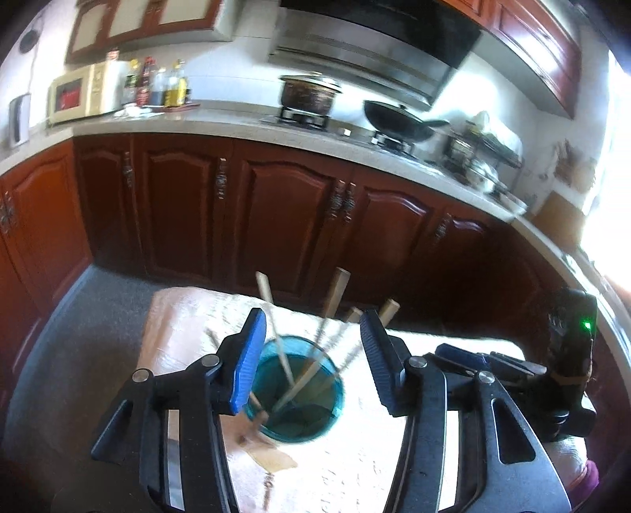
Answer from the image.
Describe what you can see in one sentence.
My two gripper fingers with blue tips are around a teal cup holding several light-coloured sticks on a pale cloth, with dark reddish wooden cabinets, a countertop and a stove with cookware behind.
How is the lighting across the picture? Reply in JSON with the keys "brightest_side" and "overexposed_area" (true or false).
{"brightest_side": "right", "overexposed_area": true}
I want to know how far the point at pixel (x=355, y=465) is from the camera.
27.5 cm
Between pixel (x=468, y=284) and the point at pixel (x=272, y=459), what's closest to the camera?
the point at pixel (x=272, y=459)
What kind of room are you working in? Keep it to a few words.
A kitchen
